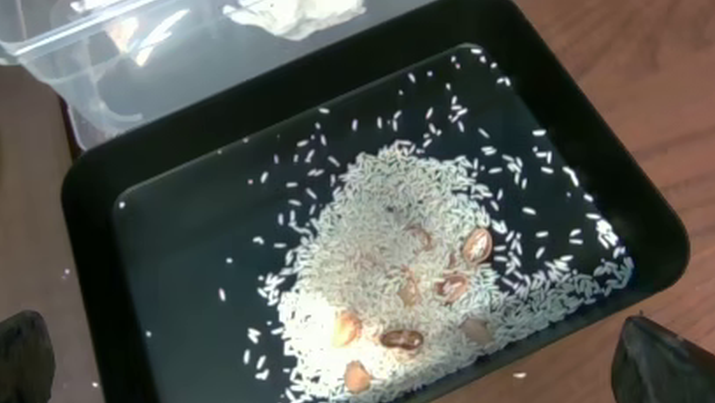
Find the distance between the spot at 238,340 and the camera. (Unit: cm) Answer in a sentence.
Measured from the camera, the spot at 238,340 is 29.5 cm away.
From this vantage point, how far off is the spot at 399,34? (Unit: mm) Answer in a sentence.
The depth of the spot at 399,34 is 325 mm.
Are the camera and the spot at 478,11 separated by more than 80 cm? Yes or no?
no
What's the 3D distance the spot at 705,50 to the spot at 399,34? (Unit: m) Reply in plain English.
Straight-line distance, the spot at 705,50 to the spot at 399,34: 0.177 m.
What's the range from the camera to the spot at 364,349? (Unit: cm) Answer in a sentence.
The spot at 364,349 is at a depth of 28.8 cm.
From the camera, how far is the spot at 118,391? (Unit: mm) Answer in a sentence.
From the viewpoint of this photo, the spot at 118,391 is 266 mm away.
